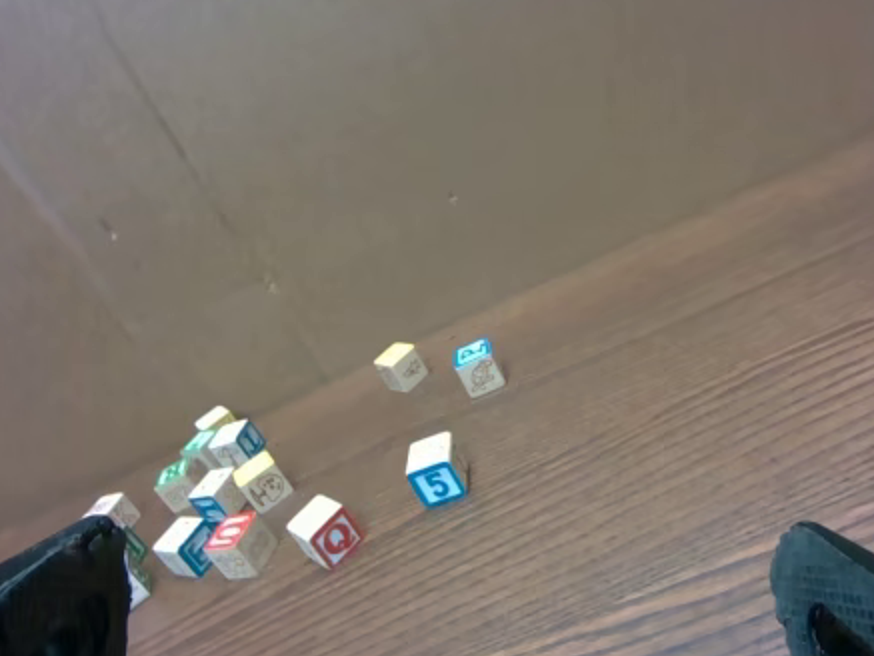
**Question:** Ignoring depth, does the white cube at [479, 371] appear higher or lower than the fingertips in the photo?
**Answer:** Higher

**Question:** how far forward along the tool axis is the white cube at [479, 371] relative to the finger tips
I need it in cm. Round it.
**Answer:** About 36 centimetres

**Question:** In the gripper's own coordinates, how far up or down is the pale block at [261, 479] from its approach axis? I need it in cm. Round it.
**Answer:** Down by 24 centimetres

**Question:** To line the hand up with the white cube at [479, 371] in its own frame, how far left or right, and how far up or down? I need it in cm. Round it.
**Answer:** Right by 1 centimetre, then down by 17 centimetres

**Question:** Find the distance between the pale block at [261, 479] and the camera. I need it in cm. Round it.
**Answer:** About 49 centimetres

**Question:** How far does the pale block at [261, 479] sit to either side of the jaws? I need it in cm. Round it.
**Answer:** Left by 16 centimetres

